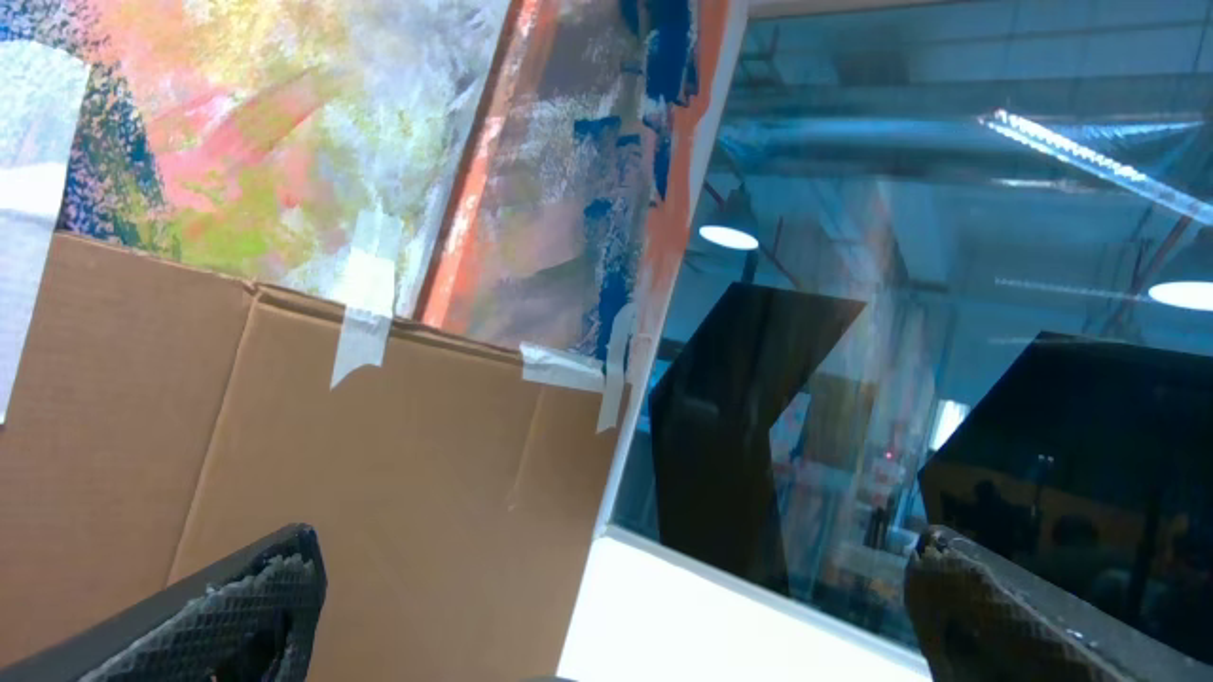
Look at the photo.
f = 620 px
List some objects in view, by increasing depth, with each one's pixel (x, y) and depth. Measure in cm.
white tape strip: [42, 88]; 37.1 cm
brown cardboard sheet: [167, 419]; 44.7 cm
colorful abstract painting: [235, 137]; 45.9 cm
white tape strip: [366, 287]; 56.8 cm
colorful abstract painting: [550, 235]; 76.3 cm
white tape strip: [548, 366]; 79.4 cm
linear ceiling light: [1020, 129]; 79.5 cm
glass window: [948, 264]; 81.7 cm
white tape strip: [622, 330]; 92.6 cm
round ceiling lamp: [732, 224]; 98.0 cm

